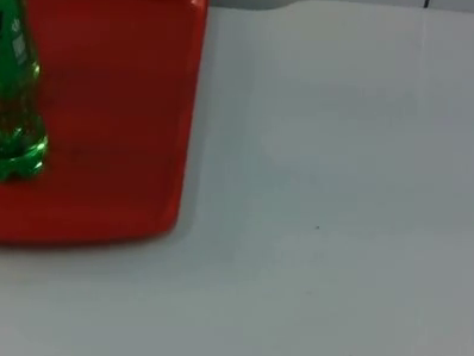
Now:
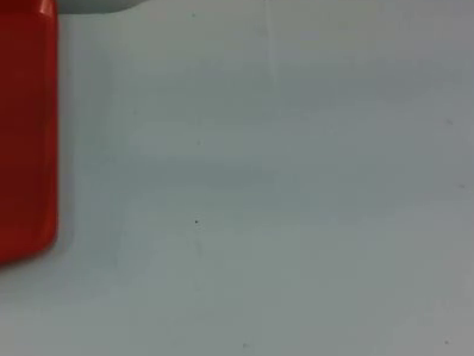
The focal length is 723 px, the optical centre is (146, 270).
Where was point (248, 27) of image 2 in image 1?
[402, 40]
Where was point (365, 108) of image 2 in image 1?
out of view
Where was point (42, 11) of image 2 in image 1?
[193, 2]
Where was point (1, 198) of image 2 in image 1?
[129, 178]
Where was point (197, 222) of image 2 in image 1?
[319, 228]
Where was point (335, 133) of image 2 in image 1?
out of view
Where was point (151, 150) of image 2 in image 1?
[283, 151]
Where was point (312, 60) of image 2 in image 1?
[466, 80]
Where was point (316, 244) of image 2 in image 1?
[442, 269]
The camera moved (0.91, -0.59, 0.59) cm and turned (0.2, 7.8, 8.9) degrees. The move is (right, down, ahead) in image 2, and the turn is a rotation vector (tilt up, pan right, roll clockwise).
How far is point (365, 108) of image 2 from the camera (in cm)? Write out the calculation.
In image 1: out of view, so can't triangulate
Estimated depth ≈ 60.5 cm
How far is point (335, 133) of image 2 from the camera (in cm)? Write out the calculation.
In image 1: out of view, so can't triangulate
Estimated depth ≈ 58.7 cm
